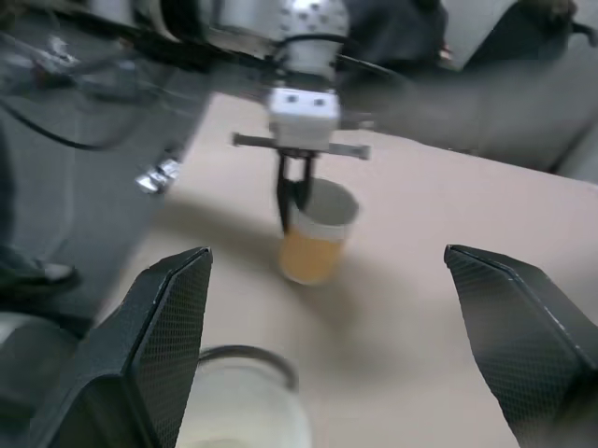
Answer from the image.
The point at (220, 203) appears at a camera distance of 17 inches.
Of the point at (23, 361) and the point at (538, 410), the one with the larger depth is the point at (23, 361).
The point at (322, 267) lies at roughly 14 inches from the camera.
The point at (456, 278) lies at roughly 4 inches from the camera.
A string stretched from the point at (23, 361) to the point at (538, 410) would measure 16 inches.
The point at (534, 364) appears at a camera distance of 3 inches.
